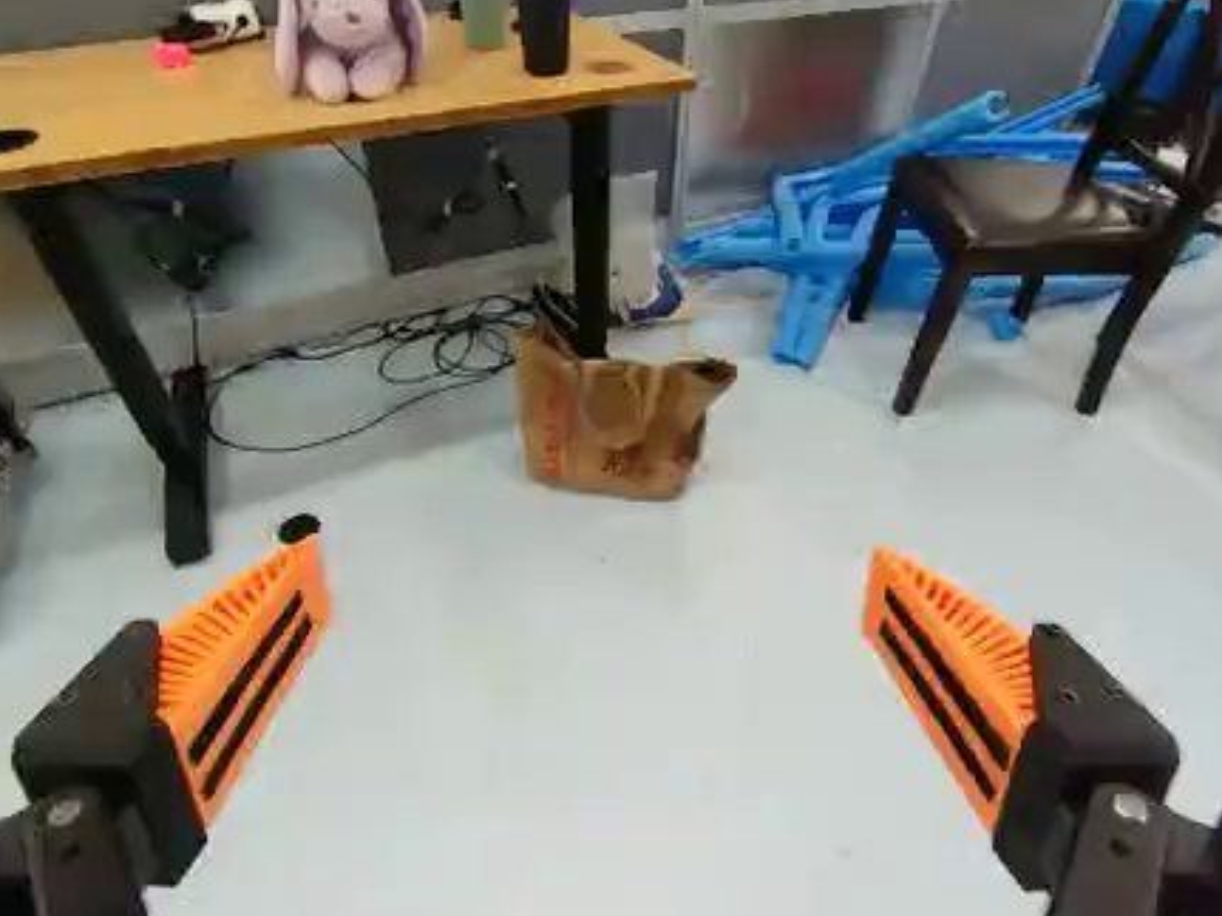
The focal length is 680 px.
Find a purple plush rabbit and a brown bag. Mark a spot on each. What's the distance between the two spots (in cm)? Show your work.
Purple plush rabbit: pixel (350, 21), depth: about 87.2 cm
Brown bag: pixel (613, 421), depth: about 122.7 cm
Offset in the image plane: about 62.5 cm
Depth offset = 122.7 - 87.2 = 35.5 cm
Total distance = sqrt(offset in the image plane^2 + depth offset^2) = sqrt(62.5^2 + 35.5^2) = 71.9 cm
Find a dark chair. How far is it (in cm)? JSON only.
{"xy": [1030, 202], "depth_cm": 137.2}
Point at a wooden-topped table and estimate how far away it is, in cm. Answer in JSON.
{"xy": [126, 123], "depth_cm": 87.2}
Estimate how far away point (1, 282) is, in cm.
136.3
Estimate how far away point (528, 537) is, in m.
1.254
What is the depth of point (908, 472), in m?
1.393
